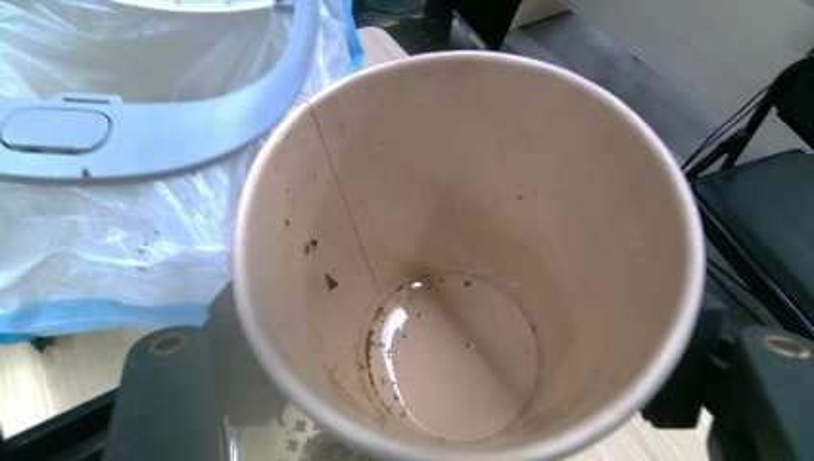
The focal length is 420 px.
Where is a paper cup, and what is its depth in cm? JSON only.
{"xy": [471, 250], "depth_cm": 15.2}
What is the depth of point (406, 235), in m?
0.14
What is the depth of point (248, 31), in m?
0.30
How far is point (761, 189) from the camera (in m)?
0.88
